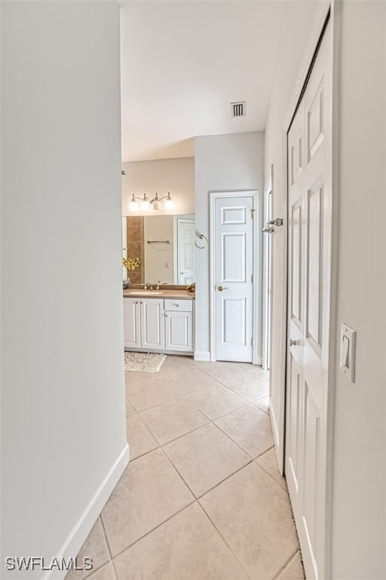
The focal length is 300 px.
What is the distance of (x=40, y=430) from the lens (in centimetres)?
111

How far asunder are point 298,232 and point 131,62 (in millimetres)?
1837

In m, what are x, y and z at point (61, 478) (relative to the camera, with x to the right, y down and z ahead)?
(-0.54, 0.78, 1.24)

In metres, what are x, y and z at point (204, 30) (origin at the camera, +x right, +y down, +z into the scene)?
(0.07, -1.64, 1.90)

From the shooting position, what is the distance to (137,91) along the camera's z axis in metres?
2.57

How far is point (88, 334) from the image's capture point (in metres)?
1.46

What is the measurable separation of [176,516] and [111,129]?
6.83 ft

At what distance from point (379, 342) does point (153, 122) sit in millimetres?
3277

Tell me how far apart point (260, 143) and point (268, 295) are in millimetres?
1761

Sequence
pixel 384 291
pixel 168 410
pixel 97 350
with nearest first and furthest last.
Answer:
pixel 384 291
pixel 97 350
pixel 168 410

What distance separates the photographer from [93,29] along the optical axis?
1.45 metres

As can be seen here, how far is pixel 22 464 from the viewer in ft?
3.36

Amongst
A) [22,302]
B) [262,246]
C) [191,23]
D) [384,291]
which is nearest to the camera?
[384,291]

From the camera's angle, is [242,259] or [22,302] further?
[242,259]

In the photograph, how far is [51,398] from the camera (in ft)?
3.86

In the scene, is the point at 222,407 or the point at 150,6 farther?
the point at 222,407

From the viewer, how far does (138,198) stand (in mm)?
4480

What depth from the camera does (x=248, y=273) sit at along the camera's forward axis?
11.9 ft

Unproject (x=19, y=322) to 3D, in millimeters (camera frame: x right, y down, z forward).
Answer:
(-582, 110, 1002)

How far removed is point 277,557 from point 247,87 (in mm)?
3151

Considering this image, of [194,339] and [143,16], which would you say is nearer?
[143,16]

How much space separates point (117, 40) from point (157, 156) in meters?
2.57

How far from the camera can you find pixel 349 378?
0.75m
